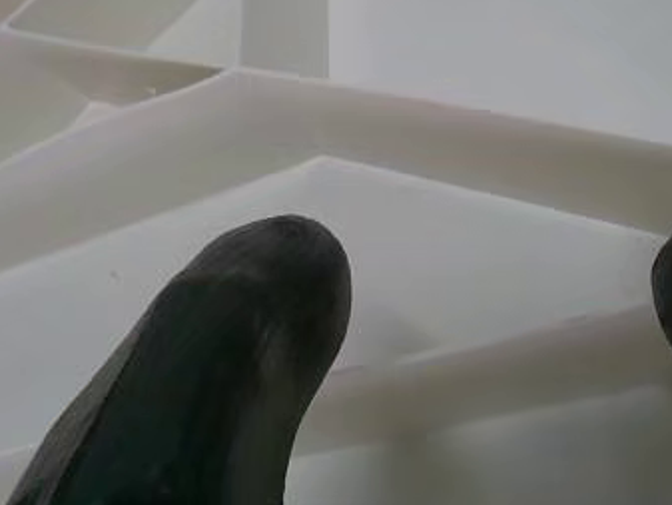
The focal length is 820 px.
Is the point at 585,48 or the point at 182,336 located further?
the point at 585,48

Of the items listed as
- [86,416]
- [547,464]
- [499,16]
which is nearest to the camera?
[86,416]

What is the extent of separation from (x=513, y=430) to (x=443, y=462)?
1.3 cm

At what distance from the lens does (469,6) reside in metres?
0.161

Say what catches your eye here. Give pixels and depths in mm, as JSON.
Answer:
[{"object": "ribs", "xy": [487, 144], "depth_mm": 131}]

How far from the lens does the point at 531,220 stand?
5.23 inches

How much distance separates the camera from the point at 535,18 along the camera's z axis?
0.150 metres

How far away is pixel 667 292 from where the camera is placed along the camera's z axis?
0.092 metres

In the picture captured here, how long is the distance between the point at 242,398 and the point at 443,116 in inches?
2.97

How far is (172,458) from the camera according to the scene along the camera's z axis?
6.4cm

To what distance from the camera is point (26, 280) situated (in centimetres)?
20.0

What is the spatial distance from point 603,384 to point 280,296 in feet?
0.181

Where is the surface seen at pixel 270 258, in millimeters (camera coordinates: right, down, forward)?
(-7, 1, 88)

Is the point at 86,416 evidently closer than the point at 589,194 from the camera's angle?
Yes

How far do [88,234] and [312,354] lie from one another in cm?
11.3

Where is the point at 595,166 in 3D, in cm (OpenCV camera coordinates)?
(4.0, -1.3, 12.1)

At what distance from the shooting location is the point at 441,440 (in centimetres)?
13.0

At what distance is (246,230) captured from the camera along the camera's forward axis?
98 mm
